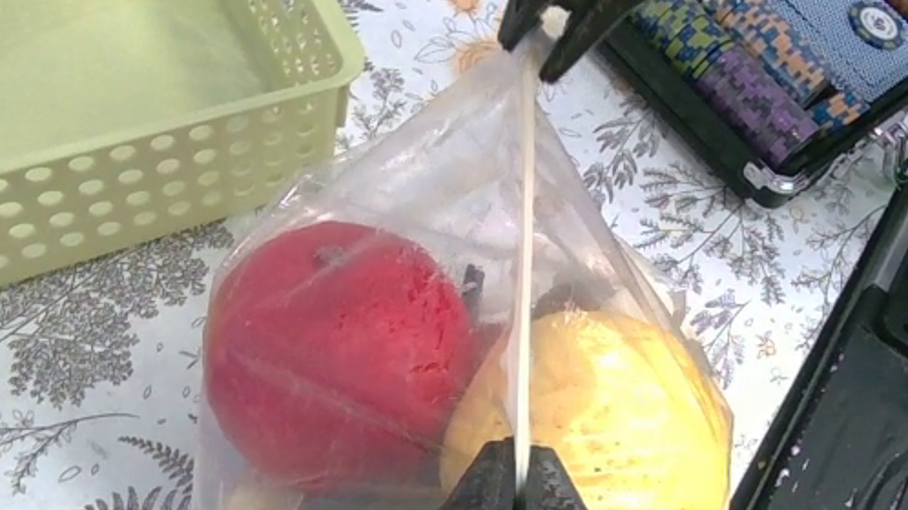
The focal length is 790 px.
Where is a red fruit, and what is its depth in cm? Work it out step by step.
Pixel: (336, 328)
Edge pixels: (276, 479), (389, 234)
Size in the image = sqrt((389 - 276)^2 + (479 - 234)^2) = 270 px
True size ≈ 6.8 cm
Depth = focal length * true size / size in the image = 790 * 6.8 / 270 = 19.9 cm
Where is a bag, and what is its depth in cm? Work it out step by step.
Pixel: (427, 310)
Edge pixels: (211, 306), (675, 318)
Size in the image = sqrt((675 - 211)^2 + (318 - 306)^2) = 464 px
True size ≈ 11.9 cm
Depth = focal length * true size / size in the image = 790 * 11.9 / 464 = 20.3 cm
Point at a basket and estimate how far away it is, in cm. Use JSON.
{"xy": [51, 86], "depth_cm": 37.7}
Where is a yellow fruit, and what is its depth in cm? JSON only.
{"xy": [631, 418], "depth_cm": 17.2}
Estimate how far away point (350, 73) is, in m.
0.321
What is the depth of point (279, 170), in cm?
35.7
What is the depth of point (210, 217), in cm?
36.3
